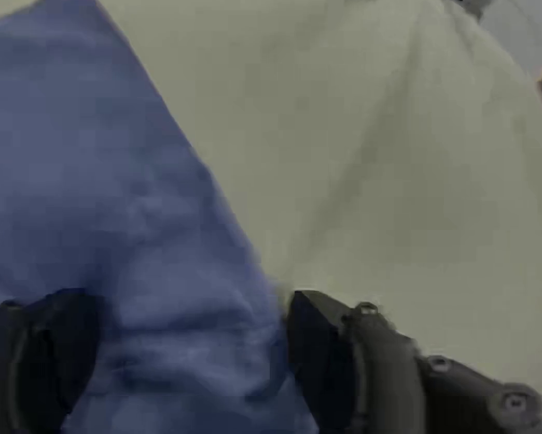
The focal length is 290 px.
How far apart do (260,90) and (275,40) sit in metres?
0.045

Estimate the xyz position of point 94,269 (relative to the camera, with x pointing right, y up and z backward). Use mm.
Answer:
(-60, -21, -90)

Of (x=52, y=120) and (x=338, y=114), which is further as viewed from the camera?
(x=338, y=114)

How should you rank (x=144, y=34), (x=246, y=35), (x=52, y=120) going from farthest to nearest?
(x=246, y=35) → (x=144, y=34) → (x=52, y=120)

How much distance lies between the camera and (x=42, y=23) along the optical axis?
0.094 metres

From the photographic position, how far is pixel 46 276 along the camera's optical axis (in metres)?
0.082

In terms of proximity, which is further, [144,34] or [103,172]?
[144,34]

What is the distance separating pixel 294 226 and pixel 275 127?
0.046 m

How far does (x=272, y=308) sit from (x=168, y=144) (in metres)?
0.075

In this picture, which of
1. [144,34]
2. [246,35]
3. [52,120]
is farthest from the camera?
[246,35]

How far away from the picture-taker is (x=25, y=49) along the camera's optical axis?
88 millimetres

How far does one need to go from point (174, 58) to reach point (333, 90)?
0.295ft

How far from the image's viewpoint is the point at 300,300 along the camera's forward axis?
0.108 m

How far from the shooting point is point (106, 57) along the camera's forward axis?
0.349ft

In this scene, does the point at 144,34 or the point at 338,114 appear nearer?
the point at 144,34

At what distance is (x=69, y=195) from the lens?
88 mm

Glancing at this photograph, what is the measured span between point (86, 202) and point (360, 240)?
4.55 inches

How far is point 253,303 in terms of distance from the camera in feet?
0.347

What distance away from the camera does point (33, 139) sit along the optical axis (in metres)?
0.084

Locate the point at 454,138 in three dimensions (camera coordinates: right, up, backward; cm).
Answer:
(14.7, 5.2, -20.2)

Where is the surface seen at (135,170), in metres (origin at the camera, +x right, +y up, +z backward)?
(-0.050, 0.017, -0.101)

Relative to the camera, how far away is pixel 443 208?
0.553ft

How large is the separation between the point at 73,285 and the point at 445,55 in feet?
1.208
